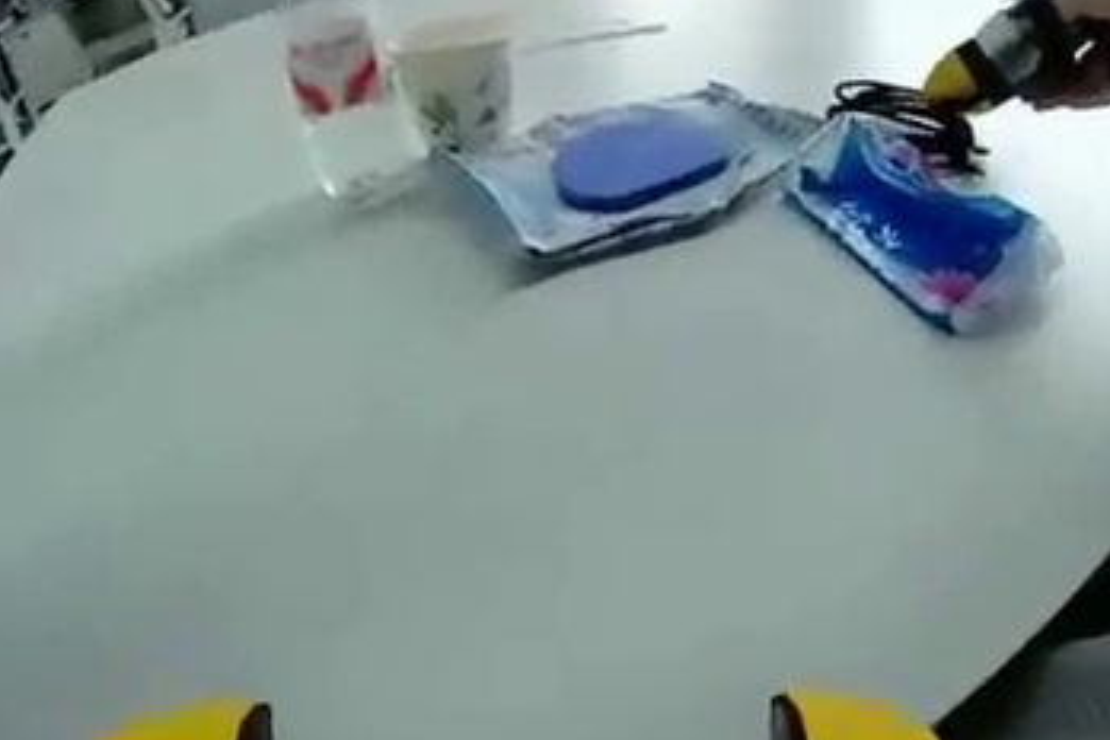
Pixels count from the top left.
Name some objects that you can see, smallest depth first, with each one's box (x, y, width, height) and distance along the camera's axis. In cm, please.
blue tissue pack: [785, 115, 277, 220], 26.2 cm
paper cup: [396, 16, 118, 137], 33.2 cm
blue tissue pack: [453, 83, 367, 182], 33.3 cm
blue oval object: [552, 115, 178, 99], 34.3 cm
black cable: [826, 80, 160, 95], 35.0 cm

